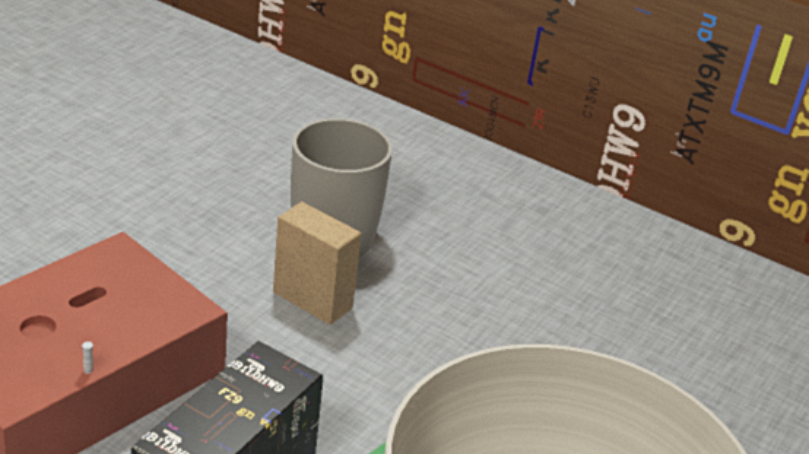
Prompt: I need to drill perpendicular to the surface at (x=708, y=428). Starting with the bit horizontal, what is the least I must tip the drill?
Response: 2°

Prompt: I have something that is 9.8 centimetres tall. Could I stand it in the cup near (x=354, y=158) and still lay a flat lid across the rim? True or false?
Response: false

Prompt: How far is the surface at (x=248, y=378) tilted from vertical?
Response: 90°

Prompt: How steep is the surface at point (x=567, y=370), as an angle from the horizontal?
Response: 86°

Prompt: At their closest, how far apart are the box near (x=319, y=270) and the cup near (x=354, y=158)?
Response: 2.0 centimetres

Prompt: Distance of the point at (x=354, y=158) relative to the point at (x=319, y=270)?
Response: 11.4 centimetres

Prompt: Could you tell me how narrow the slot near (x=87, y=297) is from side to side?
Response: 1.0 centimetres

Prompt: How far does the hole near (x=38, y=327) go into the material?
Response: 0.5 centimetres

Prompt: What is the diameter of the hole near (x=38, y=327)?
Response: 1.9 centimetres

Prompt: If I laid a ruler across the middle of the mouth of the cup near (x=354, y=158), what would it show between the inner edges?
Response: 5.9 centimetres

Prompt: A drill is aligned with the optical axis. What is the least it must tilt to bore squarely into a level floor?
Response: 55°

